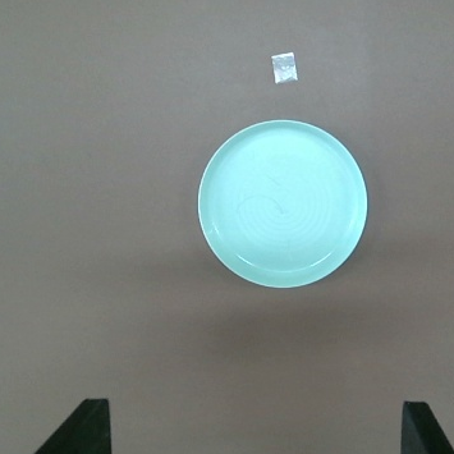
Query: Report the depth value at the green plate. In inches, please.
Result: 21.8 in
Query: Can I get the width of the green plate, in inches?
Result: 7.3 in
